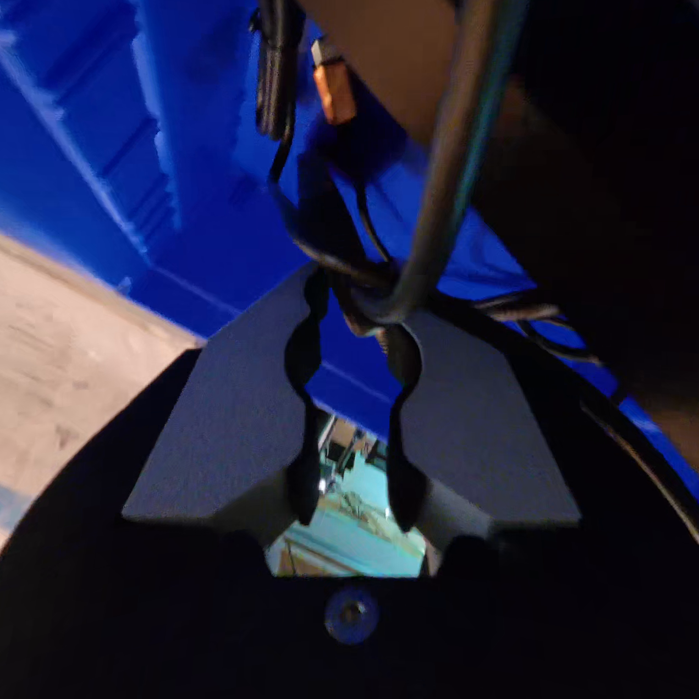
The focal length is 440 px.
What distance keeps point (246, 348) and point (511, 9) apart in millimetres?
76

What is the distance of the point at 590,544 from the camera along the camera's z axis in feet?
0.207

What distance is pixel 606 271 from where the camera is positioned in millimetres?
63

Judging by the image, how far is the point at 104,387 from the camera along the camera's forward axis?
0.384m

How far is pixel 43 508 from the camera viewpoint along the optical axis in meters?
0.068

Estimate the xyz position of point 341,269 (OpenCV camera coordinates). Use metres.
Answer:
(-0.002, -0.020, 0.104)

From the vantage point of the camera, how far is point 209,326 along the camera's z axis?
0.267 meters

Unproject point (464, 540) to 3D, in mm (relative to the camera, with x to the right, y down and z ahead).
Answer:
(16, 26, 64)

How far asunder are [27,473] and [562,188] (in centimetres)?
50.2

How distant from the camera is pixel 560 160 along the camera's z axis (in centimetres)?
5.4

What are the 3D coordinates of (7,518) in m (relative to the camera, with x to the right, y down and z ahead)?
(-0.324, 0.156, 0.444)

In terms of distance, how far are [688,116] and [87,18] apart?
0.330ft

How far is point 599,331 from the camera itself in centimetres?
7.1

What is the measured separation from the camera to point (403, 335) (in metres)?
0.102

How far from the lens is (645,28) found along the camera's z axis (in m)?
0.058
